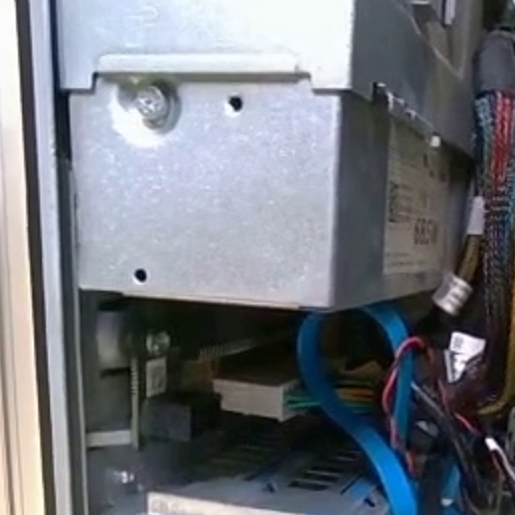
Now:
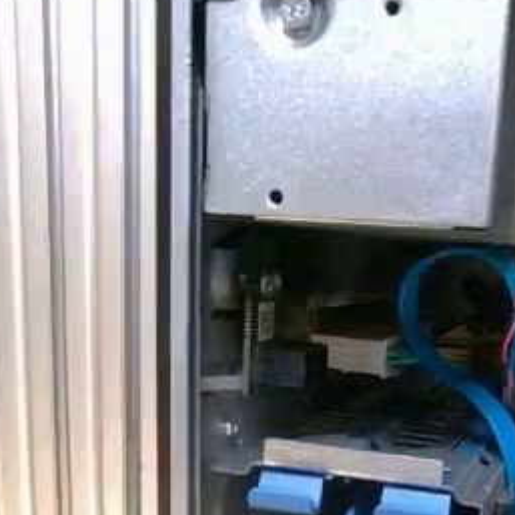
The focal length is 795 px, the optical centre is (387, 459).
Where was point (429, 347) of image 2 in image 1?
[328, 390]
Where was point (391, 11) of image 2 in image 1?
[235, 106]
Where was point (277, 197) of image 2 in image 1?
[141, 275]
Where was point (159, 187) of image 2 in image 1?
[32, 266]
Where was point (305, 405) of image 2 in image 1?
[207, 448]
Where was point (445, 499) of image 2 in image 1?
out of view
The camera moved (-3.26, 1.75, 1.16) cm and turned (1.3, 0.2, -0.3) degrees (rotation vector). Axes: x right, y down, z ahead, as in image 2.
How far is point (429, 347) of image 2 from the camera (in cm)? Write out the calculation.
Same point in image 1: (328, 390)
Lens distortion: small
Corrected for the turn = (328, 390) rotated by (-1.3, -0.2, 0.3) degrees = (326, 408)
Parallax in x = 326 - 429 = -103 px
Pixels from centre = 326 - 387 = -61 px
Depth = (focal length * move right - pixels from centre * move ahead) / parallax = (795 * (-3.26) - (-61) * 1.16) / (-103) = (-2591.7 - (-70.76)) / (-103) = -2520.94 / (-103) = 24.5 cm
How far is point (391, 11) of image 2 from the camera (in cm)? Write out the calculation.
Same point in image 1: (235, 106)
Lens distortion: too large to triangulate
Estimated depth: about 15.3 cm
